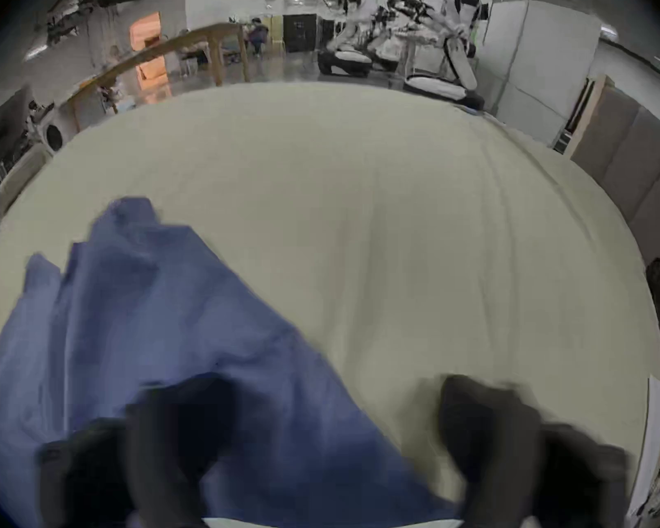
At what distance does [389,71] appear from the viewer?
296.5cm

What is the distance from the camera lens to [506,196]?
0.19m

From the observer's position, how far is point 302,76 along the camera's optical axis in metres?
2.52

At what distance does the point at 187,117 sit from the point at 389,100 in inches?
14.62

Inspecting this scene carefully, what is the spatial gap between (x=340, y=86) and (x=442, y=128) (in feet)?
0.91

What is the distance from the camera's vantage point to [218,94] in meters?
0.41

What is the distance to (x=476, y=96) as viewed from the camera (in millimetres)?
1315

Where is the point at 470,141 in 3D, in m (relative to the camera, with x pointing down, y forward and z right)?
(-0.189, 0.279, 0.210)

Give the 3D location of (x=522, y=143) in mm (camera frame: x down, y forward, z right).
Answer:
(-267, 344, 413)

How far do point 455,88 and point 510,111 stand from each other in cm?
101.0

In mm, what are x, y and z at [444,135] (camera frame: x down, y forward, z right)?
(-184, 273, 161)

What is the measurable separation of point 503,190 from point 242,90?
538 mm

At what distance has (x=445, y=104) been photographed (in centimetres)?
42.8

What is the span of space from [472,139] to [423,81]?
5.734ft

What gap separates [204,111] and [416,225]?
416 mm

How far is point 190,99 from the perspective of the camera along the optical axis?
40.9 centimetres

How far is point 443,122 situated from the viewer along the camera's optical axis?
1.050ft

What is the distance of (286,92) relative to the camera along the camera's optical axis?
0.38m
